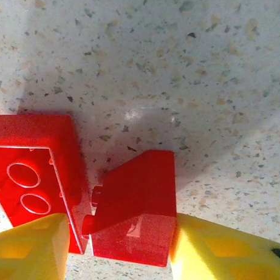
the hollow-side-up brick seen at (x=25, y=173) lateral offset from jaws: left 1.4 in
